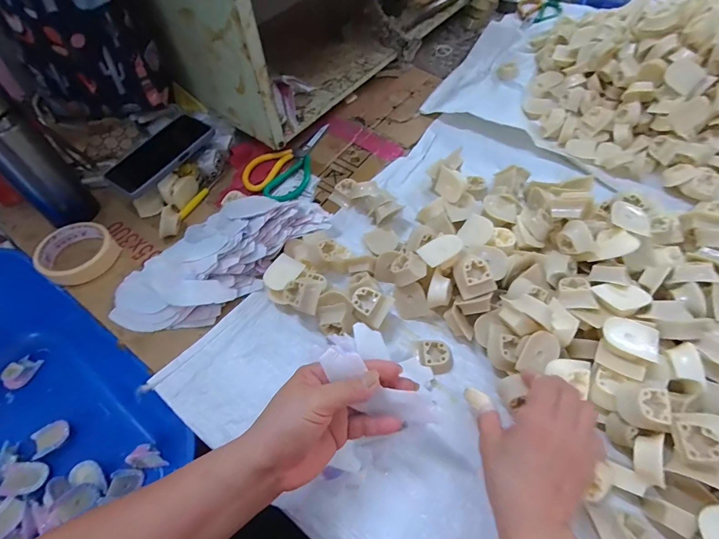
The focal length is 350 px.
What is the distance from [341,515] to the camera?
339mm

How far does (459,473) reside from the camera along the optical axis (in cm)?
35.9

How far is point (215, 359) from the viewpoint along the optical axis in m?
0.42

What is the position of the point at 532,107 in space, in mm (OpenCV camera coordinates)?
(322, -301, 644)

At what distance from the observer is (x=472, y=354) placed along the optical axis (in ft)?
1.38

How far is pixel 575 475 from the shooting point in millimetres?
283

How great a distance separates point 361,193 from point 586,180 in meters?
0.32

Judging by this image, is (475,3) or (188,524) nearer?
(188,524)

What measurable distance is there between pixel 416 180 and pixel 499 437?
400mm

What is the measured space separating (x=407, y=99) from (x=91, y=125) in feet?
1.77

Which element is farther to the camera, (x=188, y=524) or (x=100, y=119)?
(x=100, y=119)

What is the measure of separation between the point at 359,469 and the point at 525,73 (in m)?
0.77

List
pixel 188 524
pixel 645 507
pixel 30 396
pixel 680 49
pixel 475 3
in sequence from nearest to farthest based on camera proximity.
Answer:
pixel 188 524, pixel 645 507, pixel 680 49, pixel 30 396, pixel 475 3

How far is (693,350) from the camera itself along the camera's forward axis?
338mm

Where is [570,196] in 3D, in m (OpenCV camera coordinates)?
(0.261, -0.090, 0.429)

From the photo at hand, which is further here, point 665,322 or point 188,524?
point 665,322

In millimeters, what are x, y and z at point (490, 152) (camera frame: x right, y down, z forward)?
(238, -213, 628)

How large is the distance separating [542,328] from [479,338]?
70 mm

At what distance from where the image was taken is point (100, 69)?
1.490 feet

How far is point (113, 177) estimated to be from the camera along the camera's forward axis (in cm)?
53.3

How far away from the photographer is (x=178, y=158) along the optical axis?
20.42 inches

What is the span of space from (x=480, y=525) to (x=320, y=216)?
393 mm

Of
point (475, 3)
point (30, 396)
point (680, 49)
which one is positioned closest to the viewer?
point (680, 49)
